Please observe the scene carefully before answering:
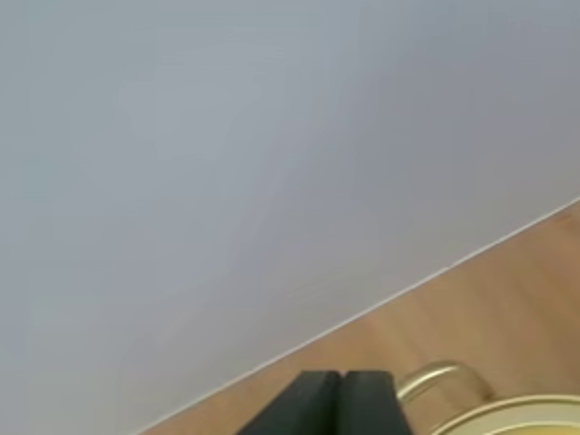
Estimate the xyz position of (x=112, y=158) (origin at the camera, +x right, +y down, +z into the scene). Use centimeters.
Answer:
(-6.8, -2.3, 32.3)

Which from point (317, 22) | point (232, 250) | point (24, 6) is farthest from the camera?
point (232, 250)

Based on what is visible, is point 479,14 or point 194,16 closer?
point 194,16

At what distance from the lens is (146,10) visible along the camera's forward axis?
28.0cm

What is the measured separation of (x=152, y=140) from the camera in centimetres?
32.3

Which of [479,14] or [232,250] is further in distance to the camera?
[232,250]

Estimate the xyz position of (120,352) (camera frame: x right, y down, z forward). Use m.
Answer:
(-0.084, 0.068, 0.415)

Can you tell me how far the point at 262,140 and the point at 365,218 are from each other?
88 millimetres

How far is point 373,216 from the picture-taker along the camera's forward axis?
40.6cm

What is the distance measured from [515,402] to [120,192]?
0.19 m

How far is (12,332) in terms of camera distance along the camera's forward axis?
37.6 centimetres

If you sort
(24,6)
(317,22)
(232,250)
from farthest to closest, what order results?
(232,250) → (317,22) → (24,6)

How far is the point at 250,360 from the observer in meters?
0.46

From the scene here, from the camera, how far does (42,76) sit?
0.938ft

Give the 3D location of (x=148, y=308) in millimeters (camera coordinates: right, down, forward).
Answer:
(-67, 44, 398)

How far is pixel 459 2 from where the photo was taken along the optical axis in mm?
323

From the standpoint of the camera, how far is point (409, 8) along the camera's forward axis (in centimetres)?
31.6

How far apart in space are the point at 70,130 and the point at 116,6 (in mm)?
55

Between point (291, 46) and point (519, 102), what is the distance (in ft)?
0.44

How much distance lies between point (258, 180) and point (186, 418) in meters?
0.18

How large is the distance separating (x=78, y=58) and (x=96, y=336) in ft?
0.53

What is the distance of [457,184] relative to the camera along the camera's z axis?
412 millimetres
